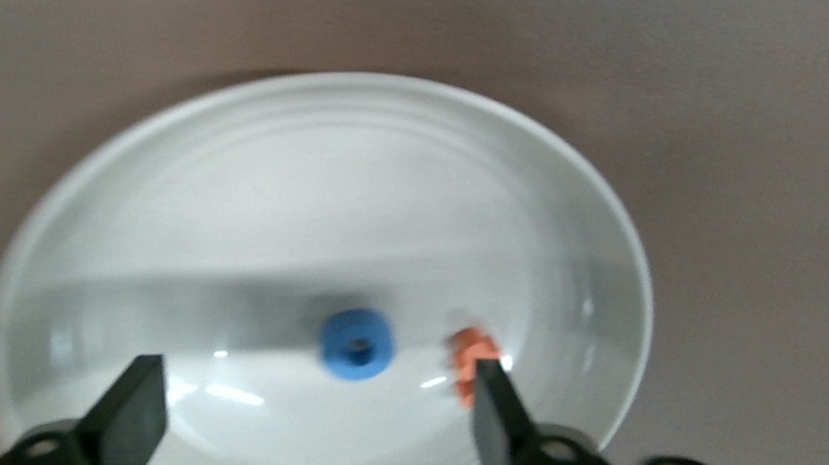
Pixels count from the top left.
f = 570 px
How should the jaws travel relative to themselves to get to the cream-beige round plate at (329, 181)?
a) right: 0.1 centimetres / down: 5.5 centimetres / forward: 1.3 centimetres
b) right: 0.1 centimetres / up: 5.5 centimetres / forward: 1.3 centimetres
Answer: b
